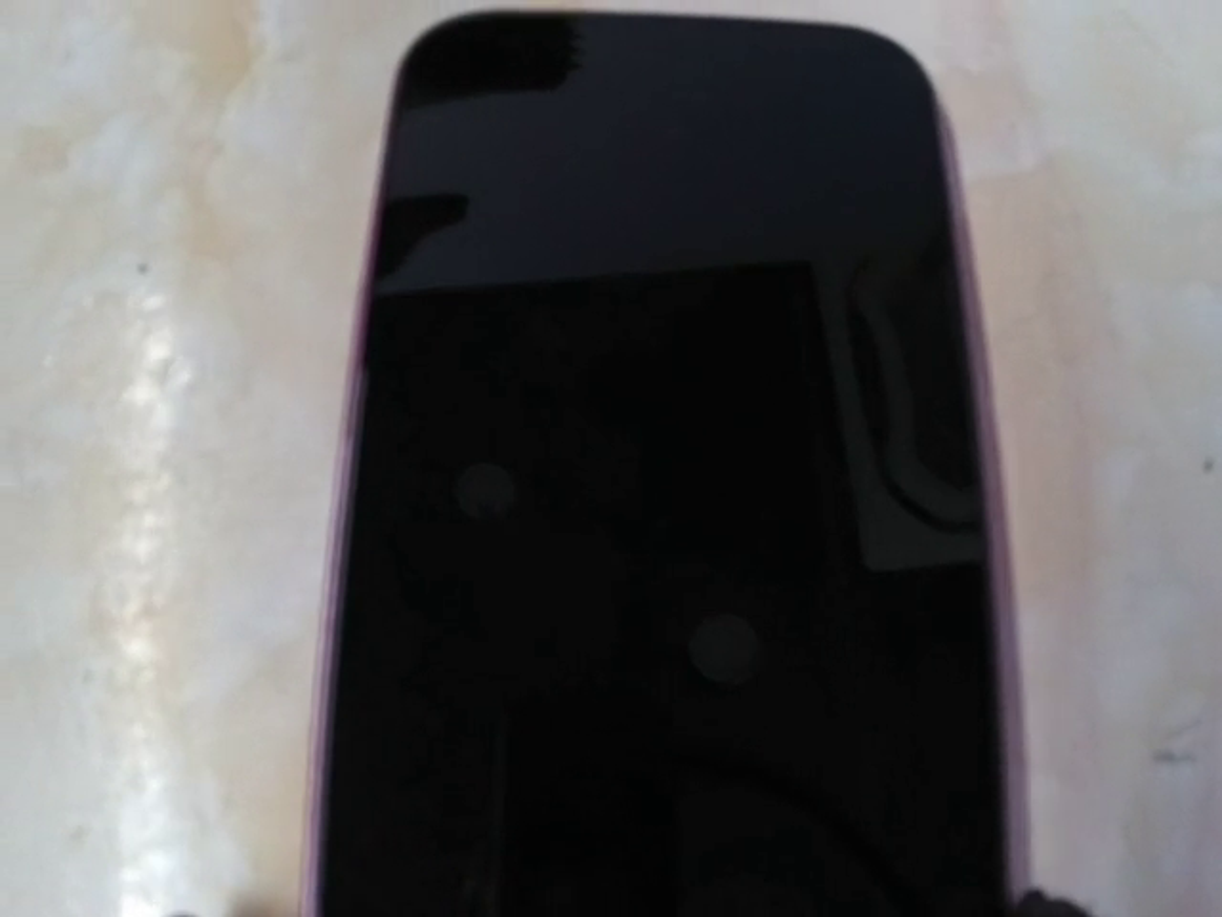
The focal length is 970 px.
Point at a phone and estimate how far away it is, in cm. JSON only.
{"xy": [669, 625], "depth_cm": 10.0}
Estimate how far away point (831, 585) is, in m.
0.10
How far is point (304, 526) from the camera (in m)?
0.11
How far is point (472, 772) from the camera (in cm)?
9.5
